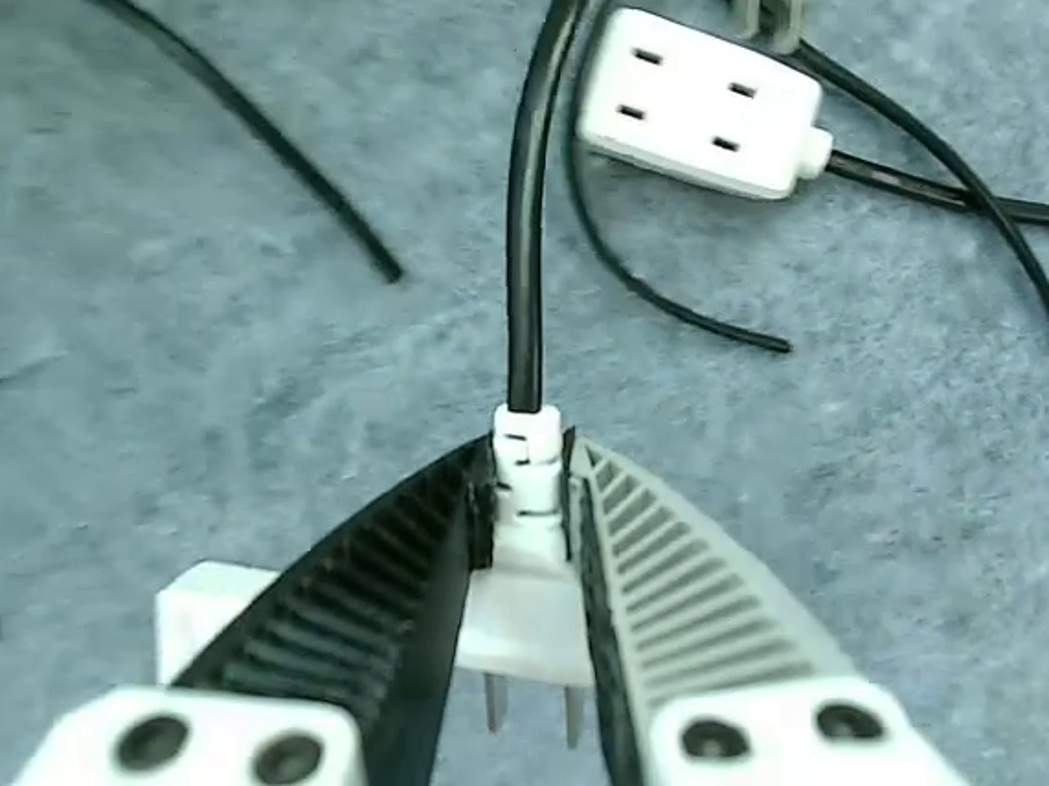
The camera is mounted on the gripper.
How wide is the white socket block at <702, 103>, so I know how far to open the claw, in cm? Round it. 3
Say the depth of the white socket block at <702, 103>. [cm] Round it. 18
